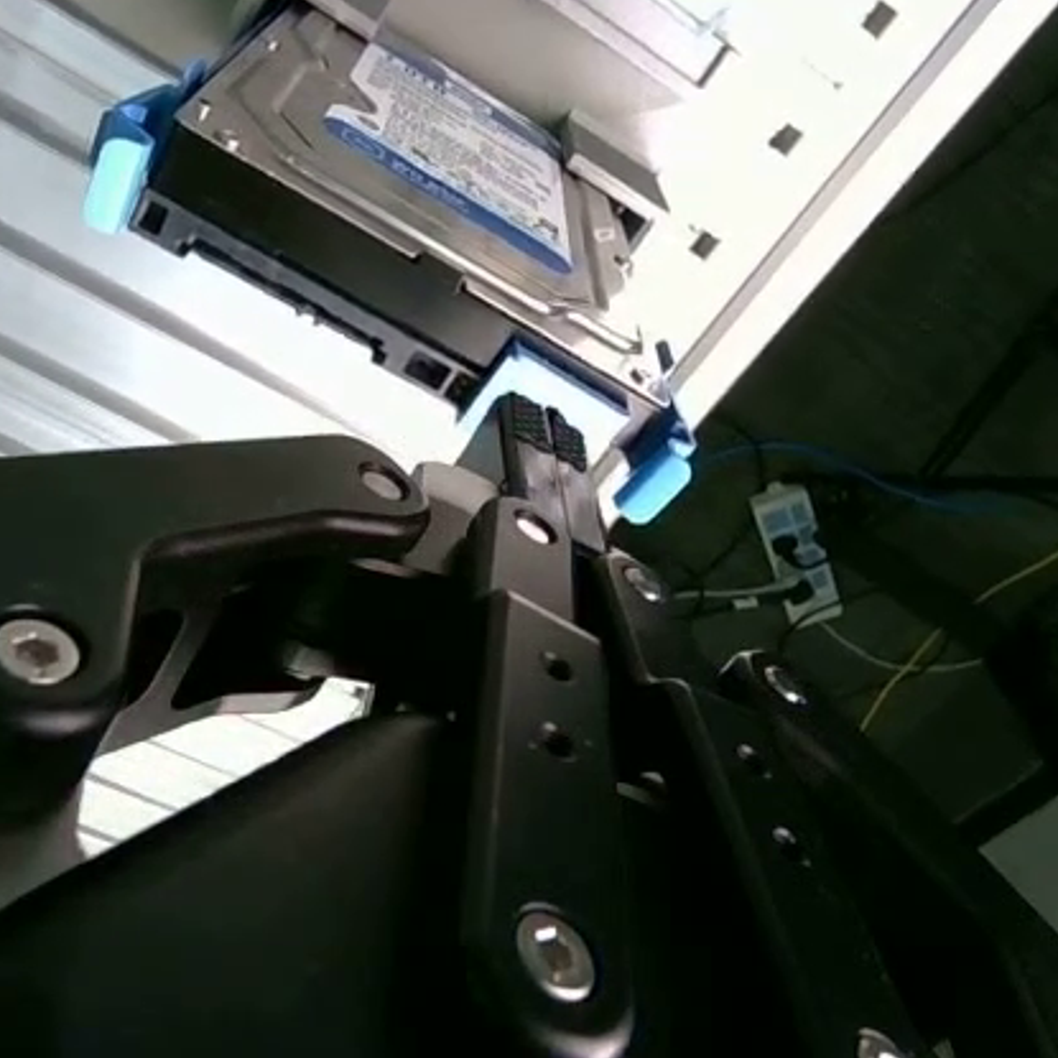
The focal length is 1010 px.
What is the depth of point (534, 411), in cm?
16.5
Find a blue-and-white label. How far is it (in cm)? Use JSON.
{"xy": [429, 128], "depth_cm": 23.1}
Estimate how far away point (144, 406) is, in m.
0.369
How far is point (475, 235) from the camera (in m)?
0.194
